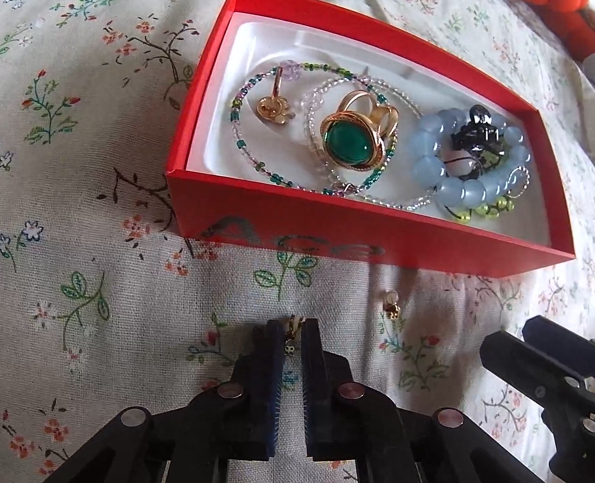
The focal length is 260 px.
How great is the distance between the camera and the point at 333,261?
0.135 metres

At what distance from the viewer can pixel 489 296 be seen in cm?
15.2

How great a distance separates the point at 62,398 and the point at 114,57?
0.160 meters

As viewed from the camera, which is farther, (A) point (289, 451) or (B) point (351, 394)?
(A) point (289, 451)

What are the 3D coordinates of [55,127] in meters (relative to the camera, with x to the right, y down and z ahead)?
(-0.109, -0.052, 0.102)

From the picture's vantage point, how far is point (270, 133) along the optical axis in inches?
4.04

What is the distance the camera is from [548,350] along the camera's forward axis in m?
0.122

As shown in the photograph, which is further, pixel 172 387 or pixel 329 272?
pixel 329 272

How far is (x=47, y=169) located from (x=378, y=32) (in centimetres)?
15.4

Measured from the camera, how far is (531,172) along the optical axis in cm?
13.4

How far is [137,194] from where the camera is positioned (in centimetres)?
11.2

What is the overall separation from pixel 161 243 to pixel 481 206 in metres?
0.132

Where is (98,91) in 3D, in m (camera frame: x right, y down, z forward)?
(-0.095, -0.072, 0.112)

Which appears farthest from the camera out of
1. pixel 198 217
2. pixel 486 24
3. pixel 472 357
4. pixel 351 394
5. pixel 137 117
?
pixel 486 24

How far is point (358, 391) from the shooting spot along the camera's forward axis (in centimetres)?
7.5

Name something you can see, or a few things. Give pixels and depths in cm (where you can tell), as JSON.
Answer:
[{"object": "small gold earring", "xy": [291, 342]}, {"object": "red box", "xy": [338, 251], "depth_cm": 12.2}, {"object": "floral bedspread", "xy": [83, 212], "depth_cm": 10.0}]

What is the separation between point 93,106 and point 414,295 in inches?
7.05

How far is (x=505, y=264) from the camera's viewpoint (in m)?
0.126
